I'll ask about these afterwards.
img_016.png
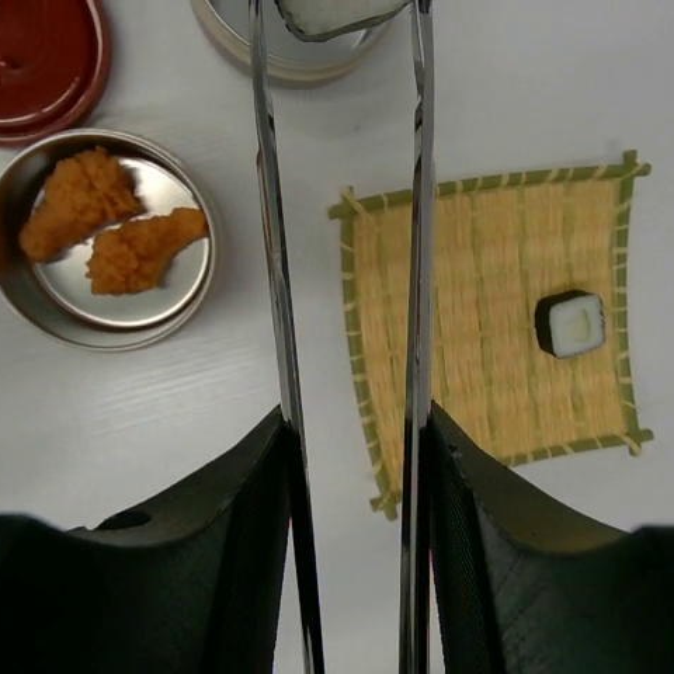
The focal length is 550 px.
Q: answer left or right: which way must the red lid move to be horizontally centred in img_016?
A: Right.
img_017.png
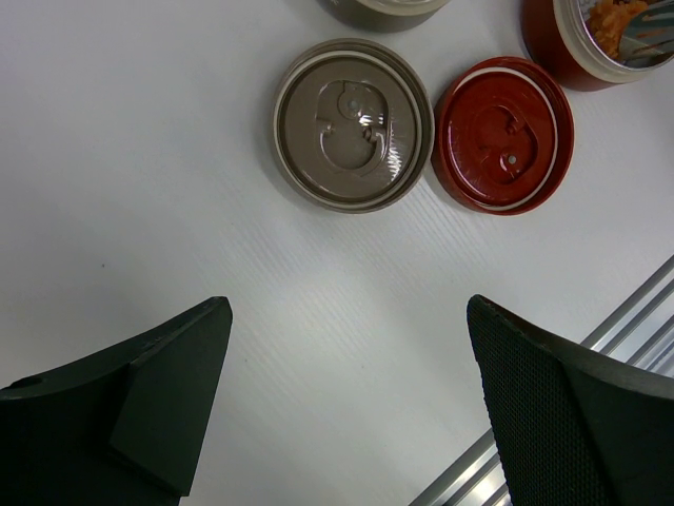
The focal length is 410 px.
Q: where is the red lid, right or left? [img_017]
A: Right.
